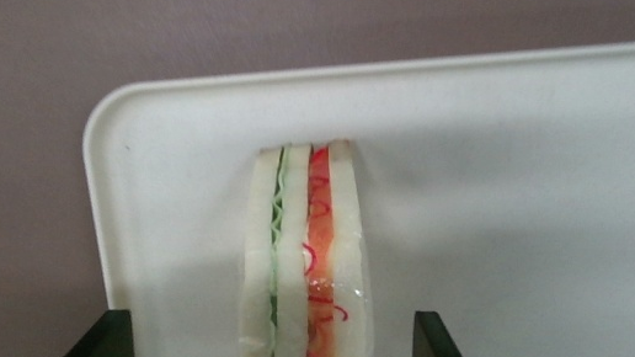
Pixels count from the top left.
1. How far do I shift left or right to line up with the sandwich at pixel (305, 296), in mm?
right: 10
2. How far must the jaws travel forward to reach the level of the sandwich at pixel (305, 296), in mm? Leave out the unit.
16
